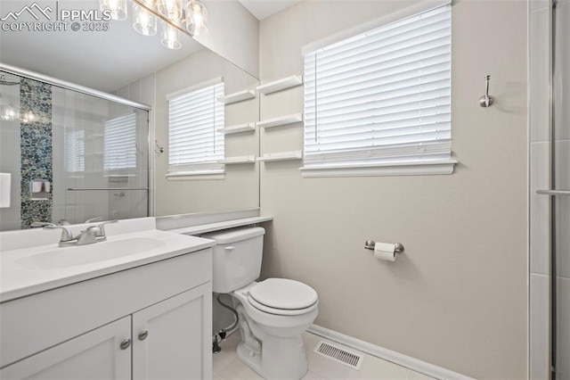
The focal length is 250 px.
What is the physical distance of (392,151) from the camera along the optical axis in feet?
5.01

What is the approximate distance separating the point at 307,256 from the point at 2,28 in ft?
6.22

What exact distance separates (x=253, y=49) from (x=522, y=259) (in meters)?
2.26

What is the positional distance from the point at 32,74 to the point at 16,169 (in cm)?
38

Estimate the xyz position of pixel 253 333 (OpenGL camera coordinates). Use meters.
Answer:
(-0.20, -0.88, -1.54)

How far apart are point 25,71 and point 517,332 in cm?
246

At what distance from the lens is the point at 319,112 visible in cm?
181

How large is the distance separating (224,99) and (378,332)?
76.5 inches

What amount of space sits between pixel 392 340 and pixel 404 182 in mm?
986

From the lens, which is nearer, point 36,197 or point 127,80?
point 36,197

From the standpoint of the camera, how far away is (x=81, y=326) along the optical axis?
29.0 inches

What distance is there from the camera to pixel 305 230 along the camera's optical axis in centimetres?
188

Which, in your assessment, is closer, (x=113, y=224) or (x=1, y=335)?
(x=1, y=335)

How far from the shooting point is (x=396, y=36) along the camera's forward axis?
151 centimetres

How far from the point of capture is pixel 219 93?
1863mm

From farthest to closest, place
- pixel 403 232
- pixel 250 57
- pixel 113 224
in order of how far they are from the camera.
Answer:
1. pixel 250 57
2. pixel 403 232
3. pixel 113 224

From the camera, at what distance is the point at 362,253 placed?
164 cm

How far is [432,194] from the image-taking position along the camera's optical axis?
141 cm

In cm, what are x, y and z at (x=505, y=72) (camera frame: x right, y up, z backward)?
(108, 58, -122)

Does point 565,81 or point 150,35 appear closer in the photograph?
point 565,81

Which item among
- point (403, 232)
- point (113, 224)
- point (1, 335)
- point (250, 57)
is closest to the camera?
point (1, 335)

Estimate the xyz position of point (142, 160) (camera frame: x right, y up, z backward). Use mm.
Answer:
(-782, 163, -1362)

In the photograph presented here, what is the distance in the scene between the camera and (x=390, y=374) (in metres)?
1.45
